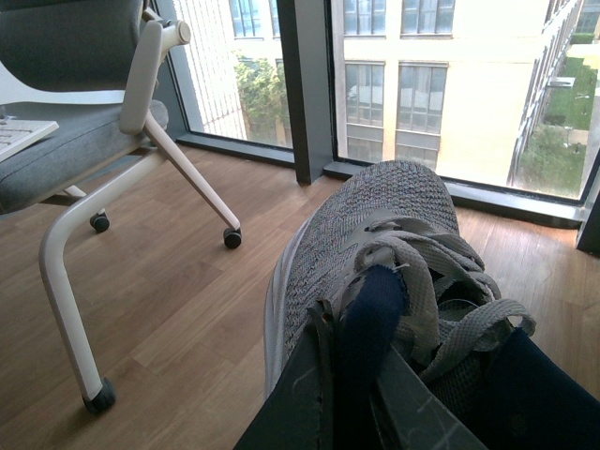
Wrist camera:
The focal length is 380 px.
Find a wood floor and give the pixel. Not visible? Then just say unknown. (187, 309)
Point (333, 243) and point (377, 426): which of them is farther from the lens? point (333, 243)
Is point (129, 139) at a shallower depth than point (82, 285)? yep
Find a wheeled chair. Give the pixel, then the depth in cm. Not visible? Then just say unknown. (85, 141), 67 cm
